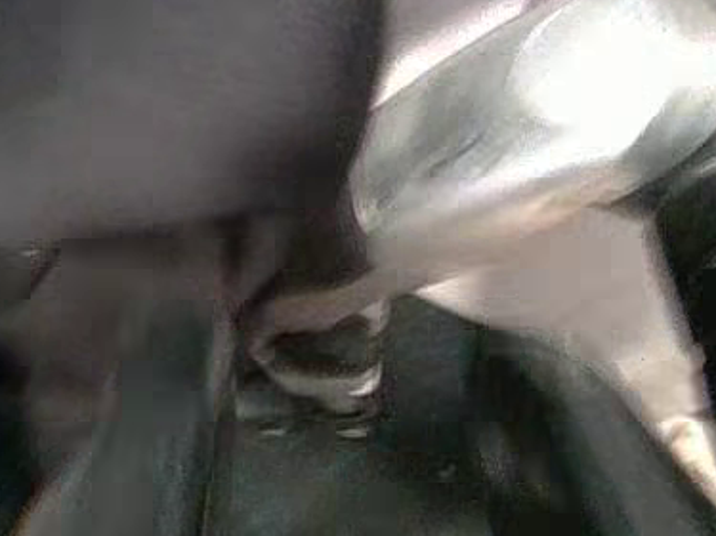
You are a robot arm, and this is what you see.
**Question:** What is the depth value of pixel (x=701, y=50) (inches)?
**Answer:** 12.6

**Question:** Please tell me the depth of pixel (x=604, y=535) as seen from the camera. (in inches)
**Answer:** 2.6

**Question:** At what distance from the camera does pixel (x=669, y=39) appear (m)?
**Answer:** 0.322

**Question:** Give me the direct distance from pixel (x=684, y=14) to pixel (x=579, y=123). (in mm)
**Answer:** 75

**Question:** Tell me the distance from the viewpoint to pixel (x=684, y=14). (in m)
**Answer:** 0.333

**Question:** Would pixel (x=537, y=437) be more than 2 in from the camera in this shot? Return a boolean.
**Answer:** true

